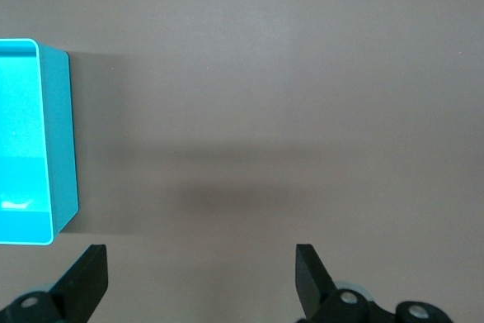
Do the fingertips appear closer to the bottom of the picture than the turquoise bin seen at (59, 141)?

Yes.

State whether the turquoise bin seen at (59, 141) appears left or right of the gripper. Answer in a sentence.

With the gripper as reference, the turquoise bin seen at (59, 141) sits to the left.

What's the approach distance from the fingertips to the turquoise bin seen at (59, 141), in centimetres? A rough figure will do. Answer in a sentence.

In the pointing direction, the distance still to close between the jaws and the turquoise bin seen at (59, 141) is 37 cm.

